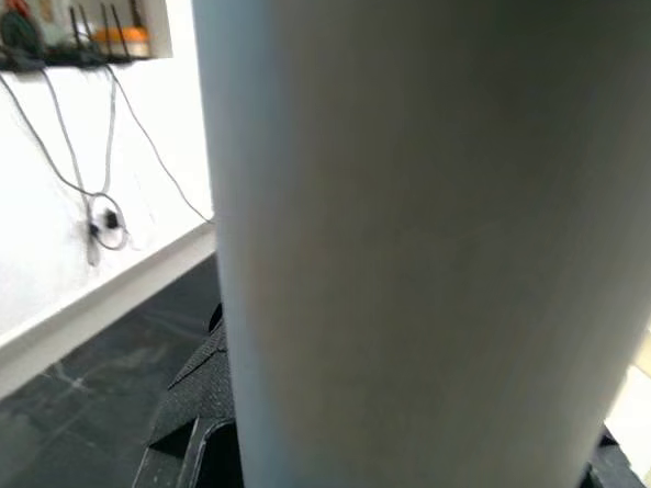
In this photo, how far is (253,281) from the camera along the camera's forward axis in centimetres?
5.0

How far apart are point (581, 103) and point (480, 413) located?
0.113ft

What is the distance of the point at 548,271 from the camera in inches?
1.72

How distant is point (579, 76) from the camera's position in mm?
37

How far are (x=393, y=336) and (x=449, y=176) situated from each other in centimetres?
1.8

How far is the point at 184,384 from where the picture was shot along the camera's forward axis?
2.80 inches

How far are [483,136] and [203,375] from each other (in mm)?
56

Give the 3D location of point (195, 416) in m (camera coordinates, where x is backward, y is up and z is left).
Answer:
(-0.064, -0.025, 0.019)

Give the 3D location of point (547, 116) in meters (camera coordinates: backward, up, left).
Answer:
(-0.038, 0.011, -0.019)

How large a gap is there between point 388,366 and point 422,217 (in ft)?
0.058

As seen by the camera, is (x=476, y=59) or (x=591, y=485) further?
(x=591, y=485)

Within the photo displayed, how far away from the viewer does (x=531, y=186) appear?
40 mm

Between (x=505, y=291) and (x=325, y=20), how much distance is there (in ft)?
0.099

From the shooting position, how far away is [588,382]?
0.053 m

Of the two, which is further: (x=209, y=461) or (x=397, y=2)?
(x=209, y=461)

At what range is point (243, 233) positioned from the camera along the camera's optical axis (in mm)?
49

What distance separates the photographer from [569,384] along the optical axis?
0.052 meters

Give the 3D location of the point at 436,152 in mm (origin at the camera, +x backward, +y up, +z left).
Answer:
(-39, 8, -10)

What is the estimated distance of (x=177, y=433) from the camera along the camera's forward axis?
0.208 feet

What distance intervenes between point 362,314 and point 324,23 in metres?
0.028
